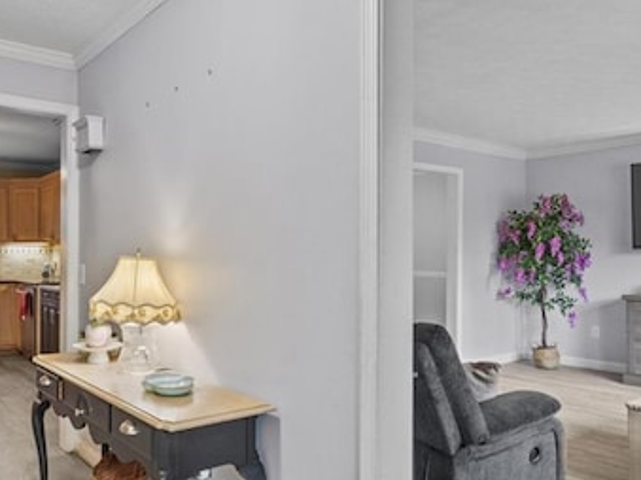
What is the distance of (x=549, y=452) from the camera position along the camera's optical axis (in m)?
2.69

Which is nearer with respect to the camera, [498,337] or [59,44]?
[59,44]

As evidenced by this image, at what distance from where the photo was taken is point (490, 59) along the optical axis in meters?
3.90

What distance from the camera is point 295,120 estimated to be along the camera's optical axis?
1933 millimetres

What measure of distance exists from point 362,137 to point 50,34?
236 cm

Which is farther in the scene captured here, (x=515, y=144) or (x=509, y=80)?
(x=515, y=144)

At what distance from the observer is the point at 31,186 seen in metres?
7.32

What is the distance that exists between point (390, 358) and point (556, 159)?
19.1 feet

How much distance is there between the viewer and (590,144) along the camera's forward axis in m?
6.48

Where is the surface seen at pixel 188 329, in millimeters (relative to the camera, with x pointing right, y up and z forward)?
(-569, -384, 2484)

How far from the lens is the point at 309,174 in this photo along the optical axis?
188 centimetres

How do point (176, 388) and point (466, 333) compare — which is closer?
point (176, 388)

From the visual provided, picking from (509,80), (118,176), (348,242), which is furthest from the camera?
(509,80)

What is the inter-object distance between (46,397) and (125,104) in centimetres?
150

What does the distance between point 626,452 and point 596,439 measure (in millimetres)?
271

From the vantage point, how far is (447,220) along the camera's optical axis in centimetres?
652

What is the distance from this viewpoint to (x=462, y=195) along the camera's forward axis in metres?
6.37

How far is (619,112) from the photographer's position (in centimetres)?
527

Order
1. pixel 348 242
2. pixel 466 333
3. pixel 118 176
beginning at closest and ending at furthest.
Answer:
pixel 348 242, pixel 118 176, pixel 466 333

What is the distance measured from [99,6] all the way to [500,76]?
2671 mm

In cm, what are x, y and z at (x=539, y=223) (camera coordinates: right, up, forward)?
(220, 15, 641)

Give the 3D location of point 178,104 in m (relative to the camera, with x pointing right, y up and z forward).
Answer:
(-0.62, 0.59, 2.56)

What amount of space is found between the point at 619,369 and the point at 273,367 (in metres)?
5.38
